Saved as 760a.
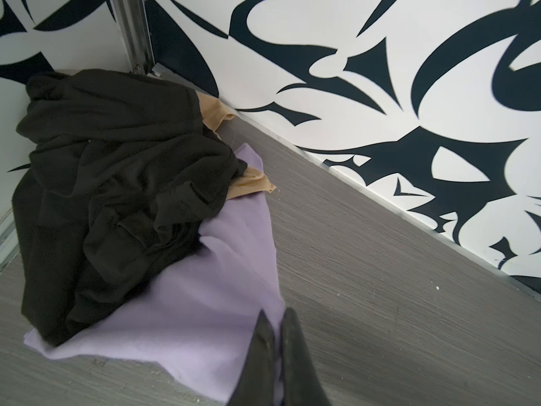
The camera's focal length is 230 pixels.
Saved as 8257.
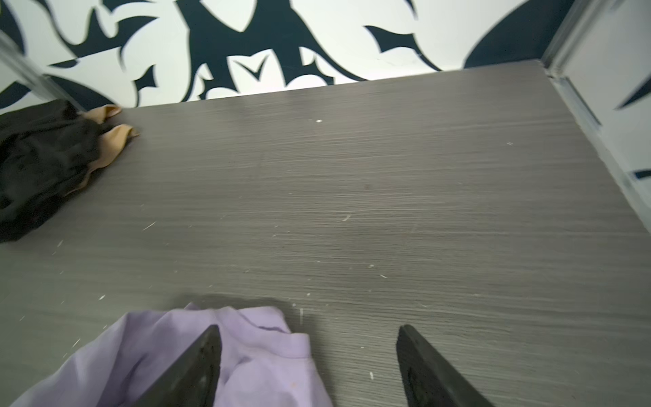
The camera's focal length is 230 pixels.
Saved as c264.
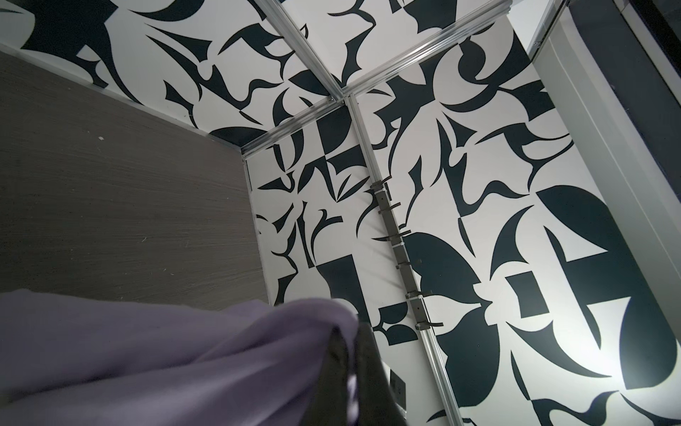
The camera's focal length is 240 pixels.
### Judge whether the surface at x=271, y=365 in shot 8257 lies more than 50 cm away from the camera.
No.

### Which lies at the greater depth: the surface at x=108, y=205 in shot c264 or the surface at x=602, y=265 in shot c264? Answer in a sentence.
From the camera's viewpoint, the farther of the surface at x=108, y=205 in shot c264 and the surface at x=602, y=265 in shot c264 is the surface at x=602, y=265 in shot c264.

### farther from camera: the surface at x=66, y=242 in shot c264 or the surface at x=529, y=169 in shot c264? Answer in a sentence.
Given the surface at x=66, y=242 in shot c264 and the surface at x=529, y=169 in shot c264, the farther one from the lens is the surface at x=529, y=169 in shot c264.

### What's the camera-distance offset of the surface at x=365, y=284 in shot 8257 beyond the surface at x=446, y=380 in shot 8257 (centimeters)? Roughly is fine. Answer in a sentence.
The surface at x=365, y=284 in shot 8257 sits deeper in the scene than the surface at x=446, y=380 in shot 8257, by 21 cm.

